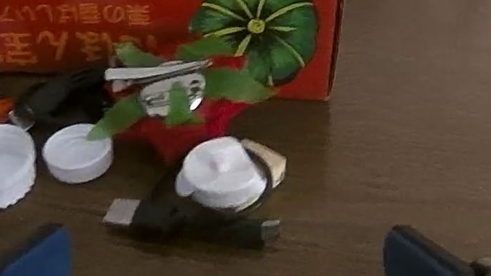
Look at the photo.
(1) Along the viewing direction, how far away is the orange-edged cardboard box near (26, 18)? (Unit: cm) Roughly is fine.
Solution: About 25 cm.
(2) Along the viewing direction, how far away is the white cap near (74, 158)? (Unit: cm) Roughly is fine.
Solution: About 22 cm.
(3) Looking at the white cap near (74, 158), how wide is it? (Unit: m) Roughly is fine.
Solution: About 0.03 m.
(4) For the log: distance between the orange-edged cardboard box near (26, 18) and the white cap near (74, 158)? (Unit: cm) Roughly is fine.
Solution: About 8 cm.
